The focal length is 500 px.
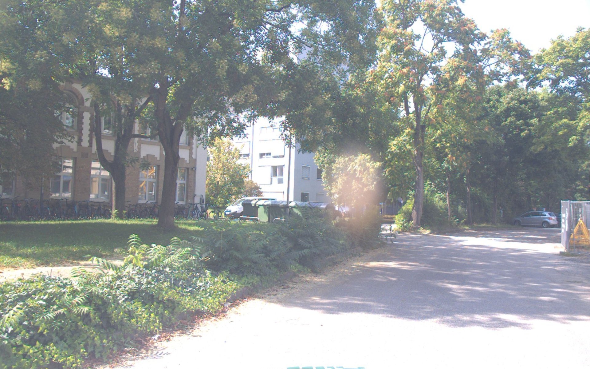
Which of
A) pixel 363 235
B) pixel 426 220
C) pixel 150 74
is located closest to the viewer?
pixel 150 74

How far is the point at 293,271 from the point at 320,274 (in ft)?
3.16

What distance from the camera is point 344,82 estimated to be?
1651 cm

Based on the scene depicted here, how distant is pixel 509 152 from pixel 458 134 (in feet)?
25.3

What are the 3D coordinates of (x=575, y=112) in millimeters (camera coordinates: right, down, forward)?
(15891, -3788, 28614)

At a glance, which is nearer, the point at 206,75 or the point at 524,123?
the point at 206,75

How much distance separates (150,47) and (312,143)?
167 inches

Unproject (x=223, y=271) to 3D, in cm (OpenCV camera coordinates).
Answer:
(-118, 132, 766)

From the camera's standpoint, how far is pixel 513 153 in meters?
36.5

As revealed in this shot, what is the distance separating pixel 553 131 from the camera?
86.0ft

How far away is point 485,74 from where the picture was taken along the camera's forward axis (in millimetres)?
28017

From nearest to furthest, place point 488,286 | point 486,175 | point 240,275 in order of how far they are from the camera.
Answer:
point 240,275
point 488,286
point 486,175

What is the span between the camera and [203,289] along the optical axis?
21.4 ft

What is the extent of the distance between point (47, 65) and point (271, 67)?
397 cm

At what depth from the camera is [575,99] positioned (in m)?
28.1

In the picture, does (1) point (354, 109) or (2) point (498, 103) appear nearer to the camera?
(1) point (354, 109)

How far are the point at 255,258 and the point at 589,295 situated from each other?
6403 mm

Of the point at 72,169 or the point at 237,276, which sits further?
the point at 72,169

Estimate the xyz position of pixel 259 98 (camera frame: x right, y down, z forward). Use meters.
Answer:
(-0.79, -1.55, 9.75)

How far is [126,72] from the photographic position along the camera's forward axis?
28.0 ft

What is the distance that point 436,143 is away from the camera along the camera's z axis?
29286mm

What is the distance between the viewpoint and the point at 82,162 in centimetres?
2749

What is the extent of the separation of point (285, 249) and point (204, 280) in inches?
86.0
